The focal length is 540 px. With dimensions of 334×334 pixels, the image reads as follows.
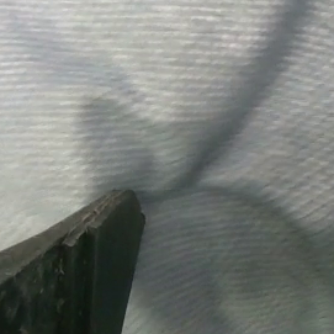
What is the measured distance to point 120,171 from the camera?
6.18 inches

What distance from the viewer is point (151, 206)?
6.30 inches

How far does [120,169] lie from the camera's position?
0.157 metres

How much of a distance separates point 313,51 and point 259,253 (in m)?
0.059

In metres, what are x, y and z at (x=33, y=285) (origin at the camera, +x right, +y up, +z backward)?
(-0.021, -0.019, -0.096)

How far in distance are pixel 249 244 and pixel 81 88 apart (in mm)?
65

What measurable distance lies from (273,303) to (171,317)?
0.101ft

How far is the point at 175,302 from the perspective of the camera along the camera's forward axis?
0.163 meters

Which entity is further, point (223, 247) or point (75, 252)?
point (223, 247)

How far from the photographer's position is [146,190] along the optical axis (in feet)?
0.516

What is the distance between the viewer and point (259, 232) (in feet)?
0.489

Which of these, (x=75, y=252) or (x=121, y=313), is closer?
(x=75, y=252)

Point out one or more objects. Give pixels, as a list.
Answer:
- pillowcase (128, 20)

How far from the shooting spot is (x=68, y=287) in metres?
0.110

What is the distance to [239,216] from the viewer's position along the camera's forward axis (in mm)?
150

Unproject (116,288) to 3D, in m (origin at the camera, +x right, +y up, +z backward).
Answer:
(-0.011, -0.029, -0.136)

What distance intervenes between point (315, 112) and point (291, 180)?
1.9 cm
